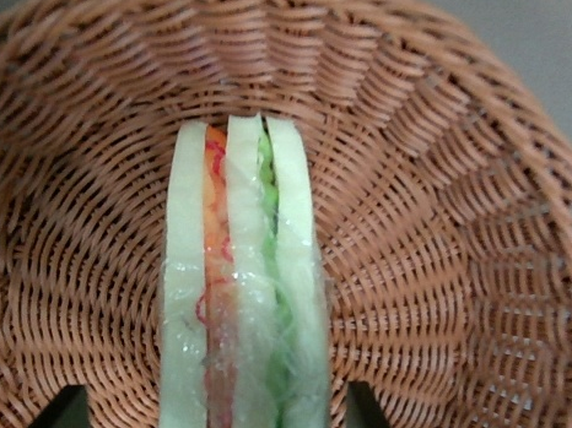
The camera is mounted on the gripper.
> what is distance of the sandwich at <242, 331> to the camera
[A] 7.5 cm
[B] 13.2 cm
B
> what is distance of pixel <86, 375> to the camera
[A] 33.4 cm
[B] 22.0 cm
B
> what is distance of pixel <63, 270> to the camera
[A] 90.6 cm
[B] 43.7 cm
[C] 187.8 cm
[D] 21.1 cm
D
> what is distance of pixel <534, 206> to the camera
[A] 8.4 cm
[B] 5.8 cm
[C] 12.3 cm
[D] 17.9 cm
D
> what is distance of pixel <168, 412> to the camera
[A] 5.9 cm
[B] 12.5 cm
B
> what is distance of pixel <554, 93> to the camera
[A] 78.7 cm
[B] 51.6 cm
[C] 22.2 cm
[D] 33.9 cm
C
